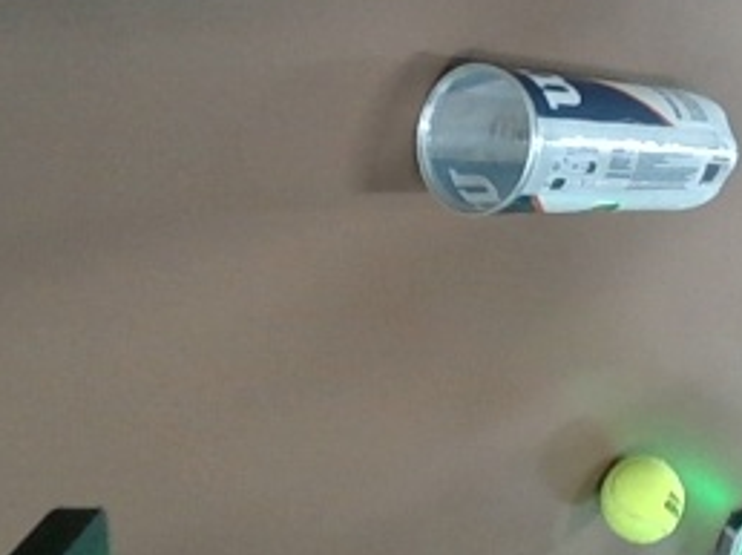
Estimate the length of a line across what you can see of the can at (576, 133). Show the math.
Real size ≈ 7.2 cm
Opposite edges: (576, 76), (576, 211)
Size in pixels = 211 − 76 = 135 px
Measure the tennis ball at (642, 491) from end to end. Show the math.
Real size ≈ 6.6 cm
Opposite edges: (642, 455), (642, 542)
Size in pixels = 542 − 455 = 87 px
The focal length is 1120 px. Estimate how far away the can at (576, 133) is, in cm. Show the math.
Depth = focal length × real size ÷ size in pixels = 1120 × 7.2 ÷ 135 = 59.7 cm
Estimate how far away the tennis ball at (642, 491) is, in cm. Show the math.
Depth = focal length × real size ÷ size in pixels = 1120 × 6.6 ÷ 87 = 85.0 cm
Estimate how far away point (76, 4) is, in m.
0.41
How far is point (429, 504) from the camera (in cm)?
73.2
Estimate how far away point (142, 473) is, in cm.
53.6
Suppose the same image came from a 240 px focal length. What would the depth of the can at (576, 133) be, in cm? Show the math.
Depth = focal length × real size ÷ size in pixels = 240 × 7.2 ÷ 135 = 12.8 cm
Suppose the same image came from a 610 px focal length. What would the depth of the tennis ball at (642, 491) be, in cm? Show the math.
Depth = focal length × real size ÷ size in pixels = 610 × 6.6 ÷ 87 = 46.3 cm
